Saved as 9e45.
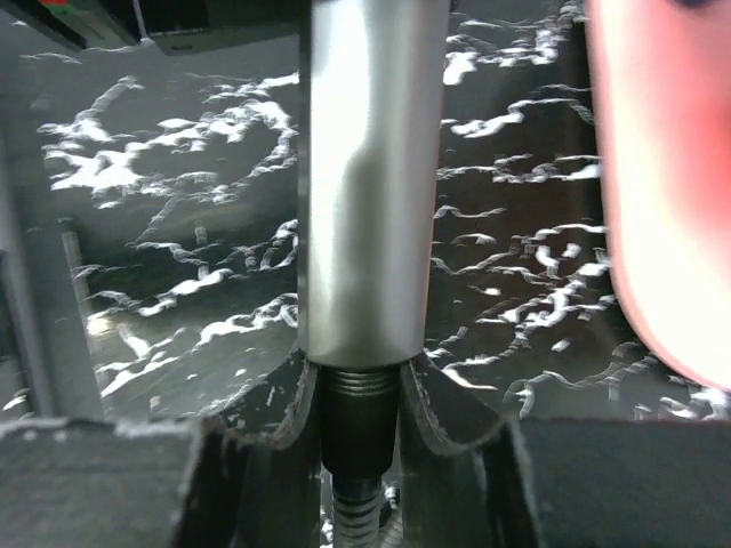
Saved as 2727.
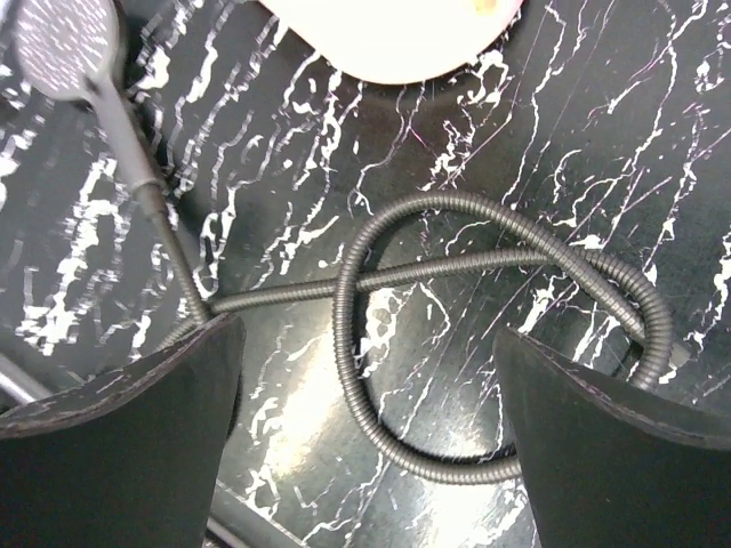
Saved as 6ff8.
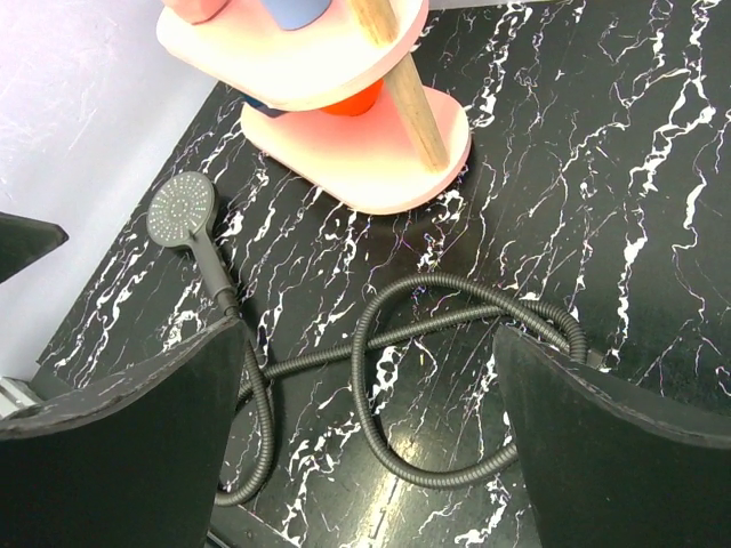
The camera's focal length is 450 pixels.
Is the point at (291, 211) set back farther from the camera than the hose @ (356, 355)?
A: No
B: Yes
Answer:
B
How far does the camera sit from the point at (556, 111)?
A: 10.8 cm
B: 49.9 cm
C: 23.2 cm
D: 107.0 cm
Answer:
B
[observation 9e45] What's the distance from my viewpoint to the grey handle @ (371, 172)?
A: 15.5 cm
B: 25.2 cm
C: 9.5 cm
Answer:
C
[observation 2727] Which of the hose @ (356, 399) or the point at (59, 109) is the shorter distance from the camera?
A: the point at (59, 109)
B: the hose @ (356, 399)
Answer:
B
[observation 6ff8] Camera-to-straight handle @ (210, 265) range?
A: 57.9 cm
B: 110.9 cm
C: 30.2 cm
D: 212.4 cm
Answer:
A
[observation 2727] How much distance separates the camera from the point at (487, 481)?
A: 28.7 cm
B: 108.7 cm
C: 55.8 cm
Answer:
A
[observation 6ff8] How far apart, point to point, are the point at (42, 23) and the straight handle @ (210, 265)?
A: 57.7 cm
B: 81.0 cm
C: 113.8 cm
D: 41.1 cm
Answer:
D
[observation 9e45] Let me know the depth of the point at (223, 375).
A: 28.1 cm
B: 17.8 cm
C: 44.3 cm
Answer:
A
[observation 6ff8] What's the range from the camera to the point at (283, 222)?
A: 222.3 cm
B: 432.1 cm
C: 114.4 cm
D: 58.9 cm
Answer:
D
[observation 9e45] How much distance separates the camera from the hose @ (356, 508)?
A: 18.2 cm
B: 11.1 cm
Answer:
B
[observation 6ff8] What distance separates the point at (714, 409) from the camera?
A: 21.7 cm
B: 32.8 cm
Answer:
B
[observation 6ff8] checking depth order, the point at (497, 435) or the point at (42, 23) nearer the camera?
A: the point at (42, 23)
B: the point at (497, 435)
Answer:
B
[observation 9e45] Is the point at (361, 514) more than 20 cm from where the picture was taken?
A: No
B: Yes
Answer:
A
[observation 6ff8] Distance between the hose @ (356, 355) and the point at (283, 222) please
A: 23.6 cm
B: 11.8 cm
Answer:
A
